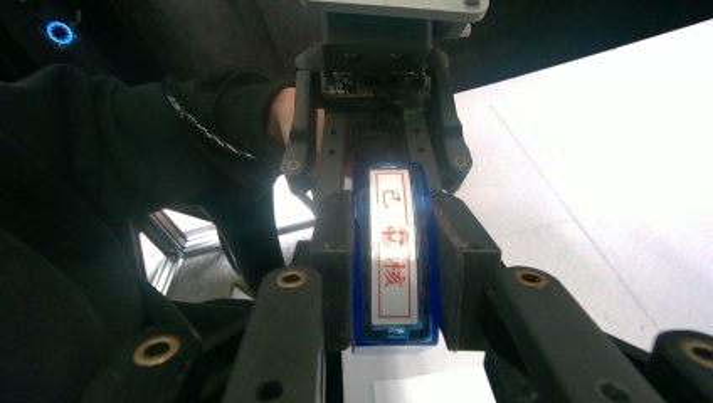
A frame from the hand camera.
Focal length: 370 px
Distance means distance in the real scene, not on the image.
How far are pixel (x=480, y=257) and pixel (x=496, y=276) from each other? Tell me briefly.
approx 0.2 inches

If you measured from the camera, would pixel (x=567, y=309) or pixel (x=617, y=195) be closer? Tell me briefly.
Pretty sure it's pixel (x=567, y=309).

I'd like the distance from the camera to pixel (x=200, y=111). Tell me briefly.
11.6 inches or so.

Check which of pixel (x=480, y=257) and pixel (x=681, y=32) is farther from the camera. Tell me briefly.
That would be pixel (x=681, y=32).

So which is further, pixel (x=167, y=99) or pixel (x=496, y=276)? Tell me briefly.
Looks like pixel (x=167, y=99).

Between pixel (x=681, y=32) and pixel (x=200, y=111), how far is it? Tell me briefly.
Just about 21.5 inches.

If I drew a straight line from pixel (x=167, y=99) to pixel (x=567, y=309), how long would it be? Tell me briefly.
About 12.8 inches apart.

